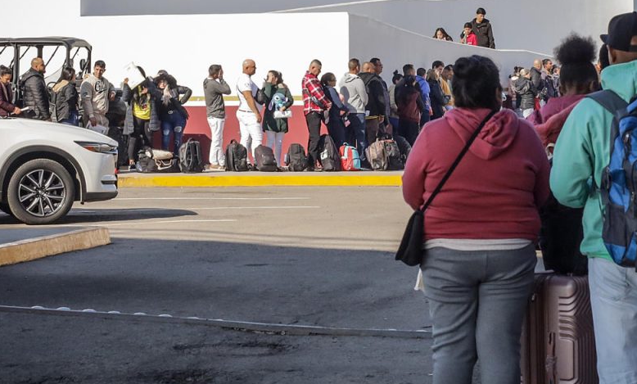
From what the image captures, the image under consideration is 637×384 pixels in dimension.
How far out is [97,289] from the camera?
10.9 m

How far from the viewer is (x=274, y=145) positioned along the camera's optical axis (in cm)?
2471

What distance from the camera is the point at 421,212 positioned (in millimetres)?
5454

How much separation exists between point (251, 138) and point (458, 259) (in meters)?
19.2

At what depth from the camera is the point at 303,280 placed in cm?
1123

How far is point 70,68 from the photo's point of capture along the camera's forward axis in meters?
23.3

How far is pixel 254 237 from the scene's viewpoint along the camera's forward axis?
14.1m

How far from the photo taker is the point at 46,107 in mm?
22394

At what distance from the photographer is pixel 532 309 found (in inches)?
219

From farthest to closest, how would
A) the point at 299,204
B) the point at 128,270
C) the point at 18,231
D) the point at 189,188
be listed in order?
the point at 189,188 > the point at 299,204 > the point at 18,231 > the point at 128,270

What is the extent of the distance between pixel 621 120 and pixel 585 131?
0.16 meters

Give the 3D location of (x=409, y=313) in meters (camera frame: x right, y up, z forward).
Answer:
(0.64, -0.85, 9.68)

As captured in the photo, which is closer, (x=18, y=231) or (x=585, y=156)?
(x=585, y=156)

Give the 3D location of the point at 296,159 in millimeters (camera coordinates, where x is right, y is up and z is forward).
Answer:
(-366, 559, 23641)

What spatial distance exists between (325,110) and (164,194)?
4.16 m

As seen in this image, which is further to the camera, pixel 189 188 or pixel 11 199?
pixel 189 188

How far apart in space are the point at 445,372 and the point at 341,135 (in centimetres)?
1862

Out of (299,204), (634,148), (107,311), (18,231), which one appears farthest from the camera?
(299,204)

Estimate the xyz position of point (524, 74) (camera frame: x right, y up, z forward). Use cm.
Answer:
(413, 237, 2753)

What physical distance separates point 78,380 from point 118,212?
31.5ft

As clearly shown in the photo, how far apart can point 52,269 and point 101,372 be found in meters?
4.20

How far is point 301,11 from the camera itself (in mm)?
29407

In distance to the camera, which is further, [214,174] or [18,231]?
[214,174]
